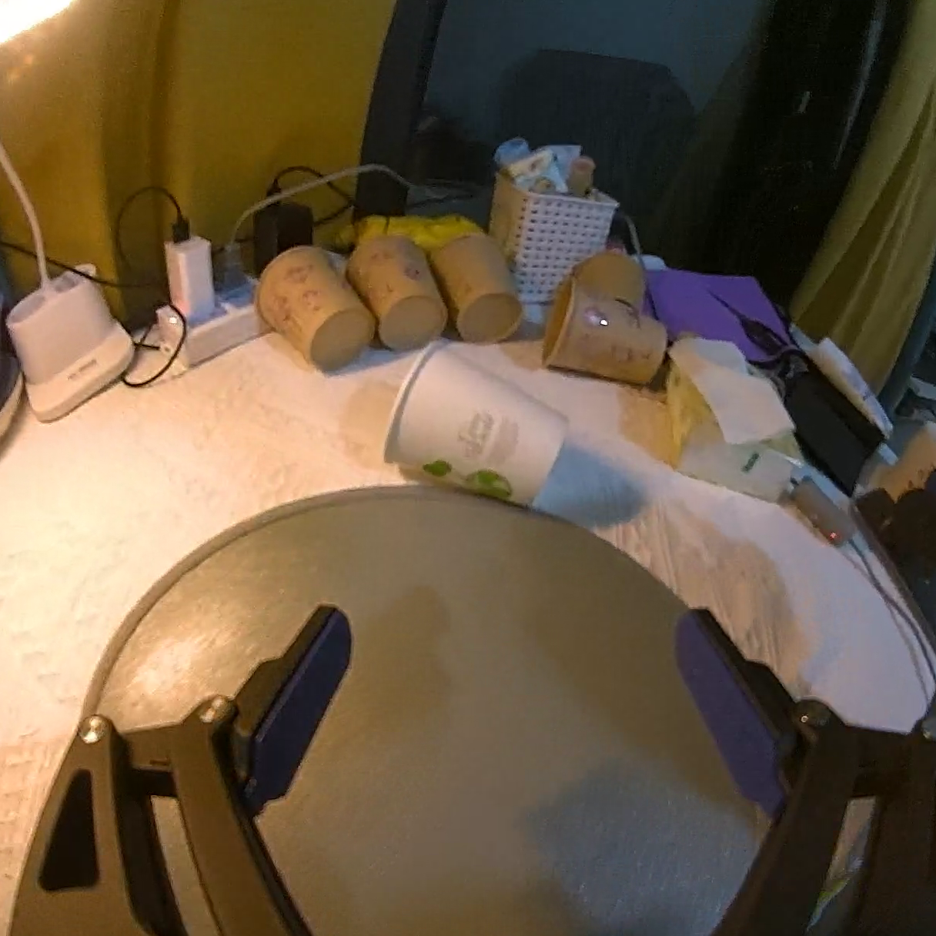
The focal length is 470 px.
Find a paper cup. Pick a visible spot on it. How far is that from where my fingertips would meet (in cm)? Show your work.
Where the fingertips would meet: pixel (509, 614), depth ≈ 13.1 cm
Paper cup: pixel (467, 429), depth ≈ 22.4 cm
Ahead = object depth - fingertip depth = 22.4 - 13.1 = 9.3 cm
Right of the fingertips ≈ -2.0 cm
Down from the fingertips ≈ -6.4 cm
Total distance = √(ahead² + right² + down²) = √(9.3² + (-2.0)² + (-6.4)²) = 11.5 cm
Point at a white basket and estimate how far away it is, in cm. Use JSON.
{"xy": [544, 234], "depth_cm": 38.9}
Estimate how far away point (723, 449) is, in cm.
28.4
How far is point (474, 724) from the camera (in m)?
0.176
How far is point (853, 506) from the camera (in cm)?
31.8
